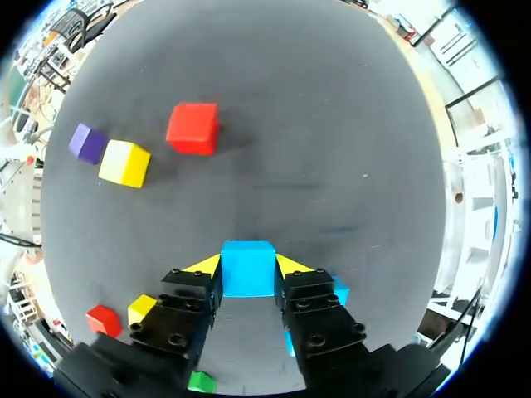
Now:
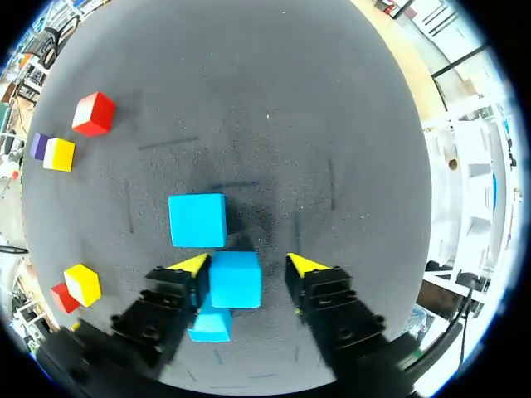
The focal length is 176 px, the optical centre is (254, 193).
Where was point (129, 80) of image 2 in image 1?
[232, 99]
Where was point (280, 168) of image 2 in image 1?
[370, 218]
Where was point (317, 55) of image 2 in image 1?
[391, 119]
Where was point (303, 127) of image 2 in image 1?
[384, 186]
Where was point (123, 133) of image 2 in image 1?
[235, 163]
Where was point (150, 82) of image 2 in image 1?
[264, 112]
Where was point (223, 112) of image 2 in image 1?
[338, 167]
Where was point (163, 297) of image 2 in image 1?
on the gripper
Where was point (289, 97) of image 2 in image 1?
[377, 160]
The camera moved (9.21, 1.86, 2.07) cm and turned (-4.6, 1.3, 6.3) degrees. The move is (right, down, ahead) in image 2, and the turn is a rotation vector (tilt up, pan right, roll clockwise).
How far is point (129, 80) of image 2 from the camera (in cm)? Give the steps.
Same point in image 1: (232, 99)
Lens distortion: too large to triangulate
Estimated depth ≈ 11.3 cm
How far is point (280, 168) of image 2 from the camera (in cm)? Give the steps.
Same point in image 1: (370, 218)
Lens distortion: too large to triangulate
Estimated depth ≈ 12.6 cm
